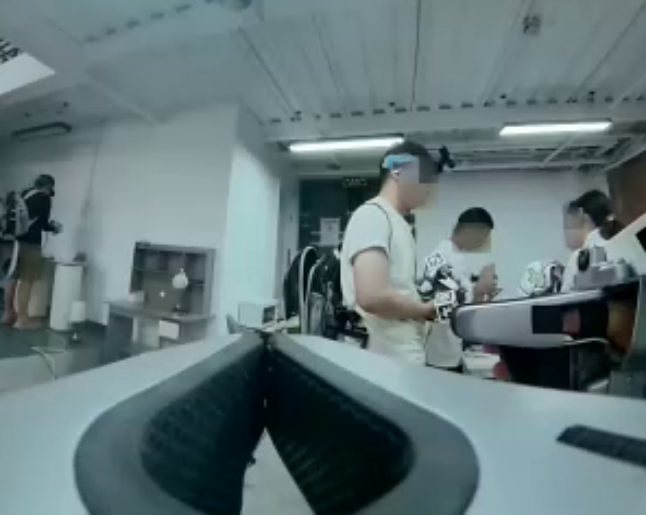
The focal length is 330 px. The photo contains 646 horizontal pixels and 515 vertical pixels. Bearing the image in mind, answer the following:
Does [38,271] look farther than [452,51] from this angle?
Yes

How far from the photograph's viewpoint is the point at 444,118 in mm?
3898

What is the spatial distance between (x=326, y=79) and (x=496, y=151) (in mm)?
3483

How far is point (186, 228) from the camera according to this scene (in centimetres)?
342.0

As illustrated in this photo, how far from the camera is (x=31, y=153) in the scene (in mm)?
4088

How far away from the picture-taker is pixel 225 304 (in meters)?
3.386

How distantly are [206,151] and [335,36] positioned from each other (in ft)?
6.291

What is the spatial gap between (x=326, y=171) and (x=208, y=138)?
103.83 inches

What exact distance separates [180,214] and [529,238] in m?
5.438

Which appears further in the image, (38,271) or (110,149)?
(110,149)

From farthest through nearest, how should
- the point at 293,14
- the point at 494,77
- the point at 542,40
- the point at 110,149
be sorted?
1. the point at 110,149
2. the point at 494,77
3. the point at 542,40
4. the point at 293,14

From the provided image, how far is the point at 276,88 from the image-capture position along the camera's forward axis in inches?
129.40

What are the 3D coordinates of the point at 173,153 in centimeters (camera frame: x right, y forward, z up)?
(-177.3, 352.3, 119.5)

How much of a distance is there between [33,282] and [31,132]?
7.264 ft

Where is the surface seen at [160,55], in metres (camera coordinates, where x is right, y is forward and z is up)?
(-1.521, 2.484, 1.882)

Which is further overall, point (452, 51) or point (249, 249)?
point (249, 249)

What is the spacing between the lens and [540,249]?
5346mm

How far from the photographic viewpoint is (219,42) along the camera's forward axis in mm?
2408

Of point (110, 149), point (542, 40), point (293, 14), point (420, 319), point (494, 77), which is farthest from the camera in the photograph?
point (110, 149)

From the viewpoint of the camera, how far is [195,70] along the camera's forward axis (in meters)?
2.812

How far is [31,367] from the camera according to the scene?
87.35 inches

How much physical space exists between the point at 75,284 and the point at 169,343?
62.55 inches

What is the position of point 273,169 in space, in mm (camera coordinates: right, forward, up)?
(-706, 4686, 1287)
